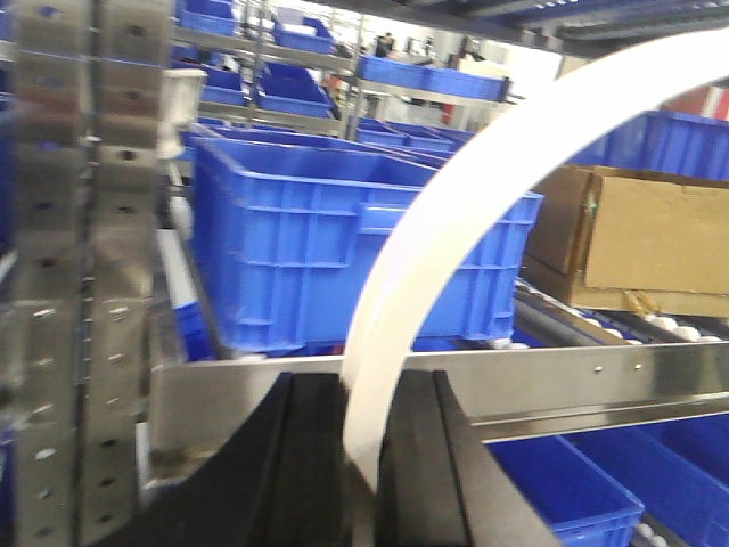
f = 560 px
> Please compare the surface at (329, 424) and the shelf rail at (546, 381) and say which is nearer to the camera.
the surface at (329, 424)
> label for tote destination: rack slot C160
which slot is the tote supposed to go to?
slot C160
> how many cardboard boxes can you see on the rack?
just one
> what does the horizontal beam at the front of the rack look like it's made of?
It looks like bare metal, probably steel or aluminum.
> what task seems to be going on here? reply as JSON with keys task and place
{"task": "picking or placing containers", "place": "storage rack"}
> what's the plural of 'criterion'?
criteria
